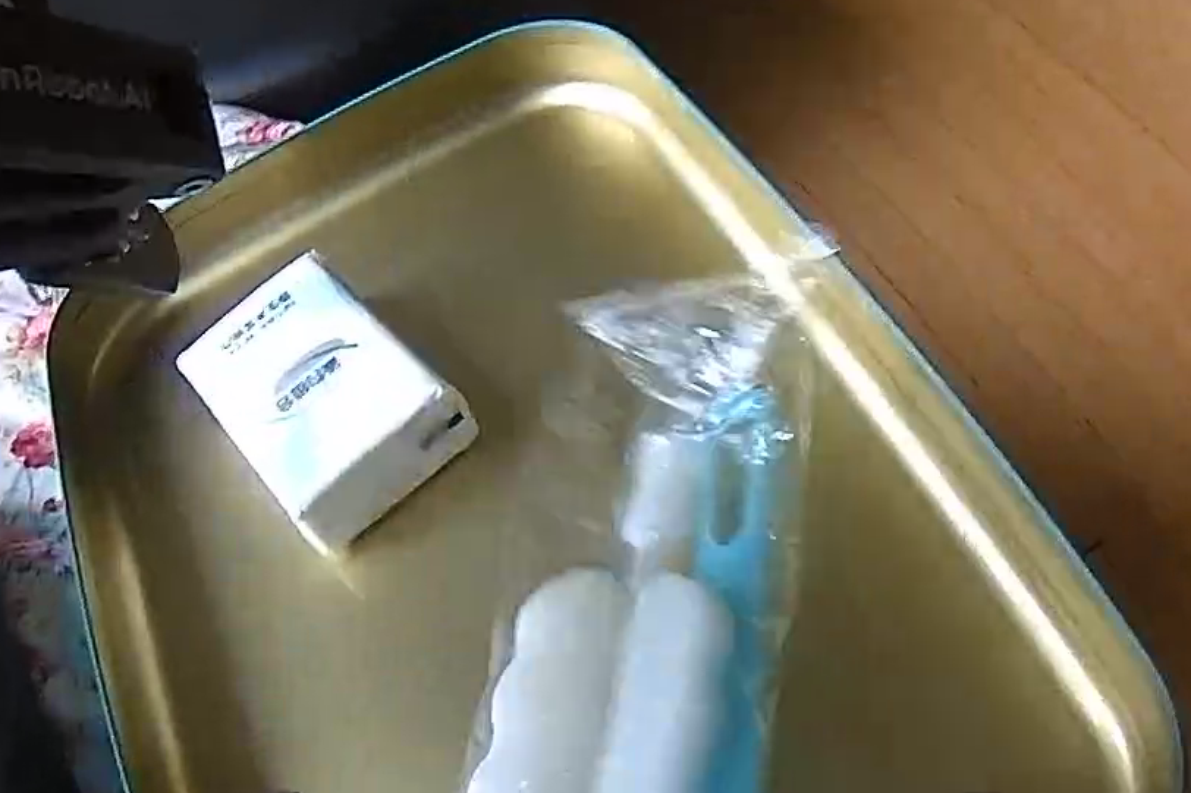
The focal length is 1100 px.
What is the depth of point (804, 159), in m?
0.777
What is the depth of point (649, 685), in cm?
21.8
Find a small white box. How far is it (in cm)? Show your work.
Pixel: (338, 417)
Edges: (248, 460), (396, 339)
Span in pixels = sqrt((396 - 248)**2 + (460 - 339)**2) = 191 px
True span ~ 4.7 cm
Distance from the camera = focal length * true span / span in pixels = 1100 * 4.7 / 191 = 27.1 cm
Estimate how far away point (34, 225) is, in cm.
10.8
